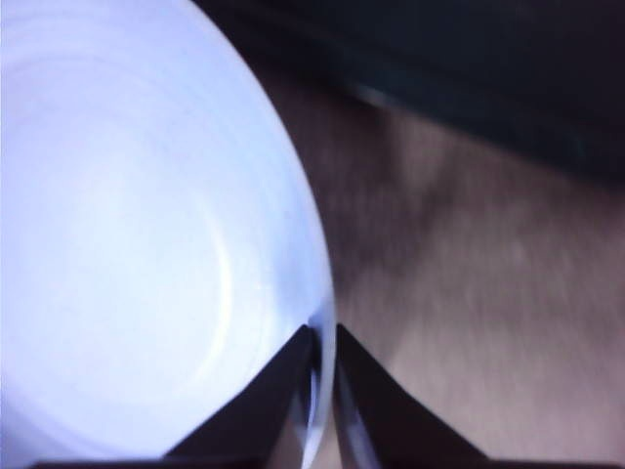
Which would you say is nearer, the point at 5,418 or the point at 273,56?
the point at 273,56

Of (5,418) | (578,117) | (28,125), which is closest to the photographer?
(578,117)

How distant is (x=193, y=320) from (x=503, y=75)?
121 mm

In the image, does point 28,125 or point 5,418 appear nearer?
point 28,125

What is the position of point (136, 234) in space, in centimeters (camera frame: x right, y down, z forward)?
(-6.4, 0.0, 15.5)

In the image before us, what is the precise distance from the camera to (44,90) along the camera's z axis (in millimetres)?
149

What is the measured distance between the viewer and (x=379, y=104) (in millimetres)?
116

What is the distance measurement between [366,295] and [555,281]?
5.1 centimetres

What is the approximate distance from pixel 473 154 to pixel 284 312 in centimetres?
7.2

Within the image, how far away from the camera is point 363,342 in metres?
0.137

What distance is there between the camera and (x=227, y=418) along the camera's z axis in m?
0.076

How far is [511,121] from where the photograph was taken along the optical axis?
4.26 inches

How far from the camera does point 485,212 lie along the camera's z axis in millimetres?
119

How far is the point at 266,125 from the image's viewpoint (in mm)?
122

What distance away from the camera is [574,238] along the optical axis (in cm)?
11.4

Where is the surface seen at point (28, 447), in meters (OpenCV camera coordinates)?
(-0.117, 0.086, 0.176)

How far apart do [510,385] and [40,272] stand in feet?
0.552
